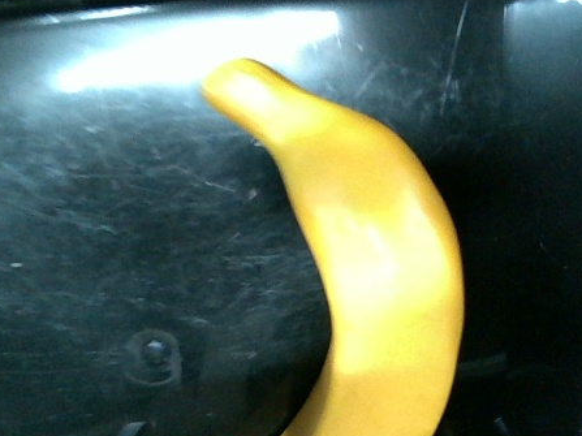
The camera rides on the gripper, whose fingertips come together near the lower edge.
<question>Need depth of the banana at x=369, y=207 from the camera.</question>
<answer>12.4 cm</answer>
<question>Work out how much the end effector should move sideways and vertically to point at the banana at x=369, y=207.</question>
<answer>right by 2.0 cm, then up by 7.4 cm</answer>
